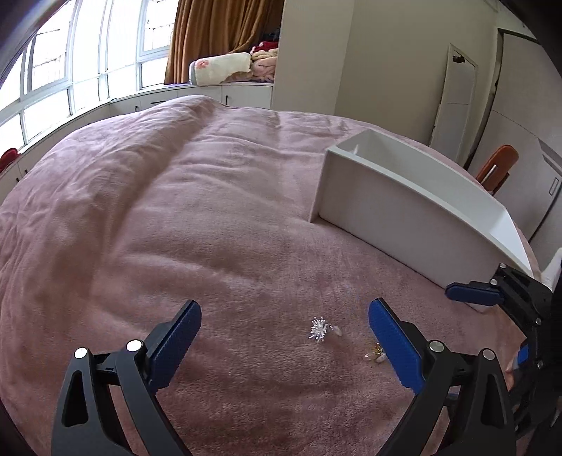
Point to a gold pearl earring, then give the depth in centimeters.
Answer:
(377, 353), 15.6 centimeters

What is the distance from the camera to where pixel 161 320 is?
0.137 meters

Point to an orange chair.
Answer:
(496, 166)

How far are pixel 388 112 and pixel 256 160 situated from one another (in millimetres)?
1341

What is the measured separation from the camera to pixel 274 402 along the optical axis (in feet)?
0.393

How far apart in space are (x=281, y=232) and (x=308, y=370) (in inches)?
5.61

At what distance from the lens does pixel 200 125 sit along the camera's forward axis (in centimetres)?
44.2

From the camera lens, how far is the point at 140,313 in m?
0.136

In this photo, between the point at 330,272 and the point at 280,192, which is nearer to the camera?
the point at 330,272

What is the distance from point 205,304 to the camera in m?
0.156

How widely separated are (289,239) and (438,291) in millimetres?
196

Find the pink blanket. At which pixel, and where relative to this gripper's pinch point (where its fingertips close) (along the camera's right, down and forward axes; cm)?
(175, 210), offset (-11.7, -7.0, 8.3)

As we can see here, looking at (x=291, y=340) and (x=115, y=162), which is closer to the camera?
(x=291, y=340)

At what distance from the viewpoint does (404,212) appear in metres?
0.196

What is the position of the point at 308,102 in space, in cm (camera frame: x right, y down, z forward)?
(14.8, -82.5, 107.6)

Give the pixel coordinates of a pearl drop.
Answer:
[321, 329]

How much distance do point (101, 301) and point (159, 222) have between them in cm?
10.2

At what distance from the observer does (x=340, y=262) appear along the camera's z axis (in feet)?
0.707

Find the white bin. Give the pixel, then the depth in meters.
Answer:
[403,207], 0.193 meters

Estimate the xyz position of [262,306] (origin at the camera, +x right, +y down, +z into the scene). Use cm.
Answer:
(-1.7, 5.2, 16.8)

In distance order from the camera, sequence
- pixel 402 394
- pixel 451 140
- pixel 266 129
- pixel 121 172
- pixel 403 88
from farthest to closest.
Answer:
pixel 451 140 > pixel 403 88 > pixel 266 129 > pixel 121 172 > pixel 402 394

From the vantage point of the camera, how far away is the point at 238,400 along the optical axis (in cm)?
11.4
